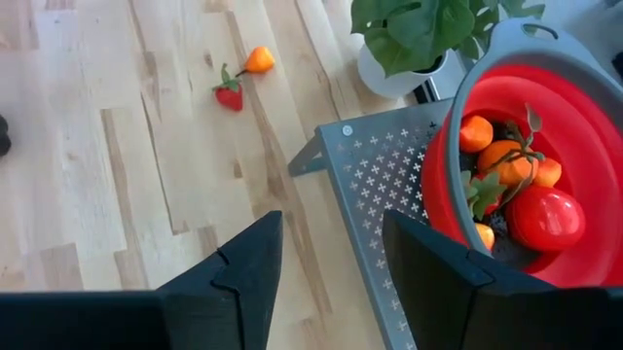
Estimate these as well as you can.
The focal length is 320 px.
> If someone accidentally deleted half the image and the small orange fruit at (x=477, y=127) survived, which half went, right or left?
Left
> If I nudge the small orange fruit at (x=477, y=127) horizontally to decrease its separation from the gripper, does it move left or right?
Left
